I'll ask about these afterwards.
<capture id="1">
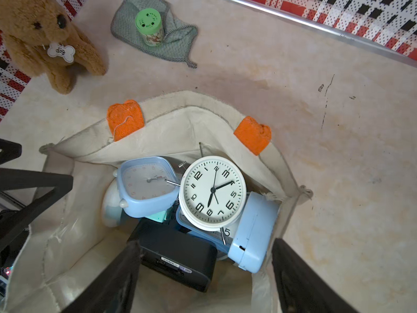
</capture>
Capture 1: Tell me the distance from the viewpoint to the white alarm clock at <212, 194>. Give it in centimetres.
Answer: 27.1 cm
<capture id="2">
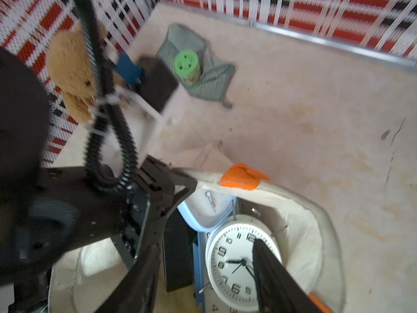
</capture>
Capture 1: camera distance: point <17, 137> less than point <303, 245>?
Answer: no
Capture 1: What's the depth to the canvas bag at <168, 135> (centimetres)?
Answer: 24.8 cm
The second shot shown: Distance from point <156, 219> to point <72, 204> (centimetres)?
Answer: 5.7 cm
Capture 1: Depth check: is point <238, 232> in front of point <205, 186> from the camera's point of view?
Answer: yes
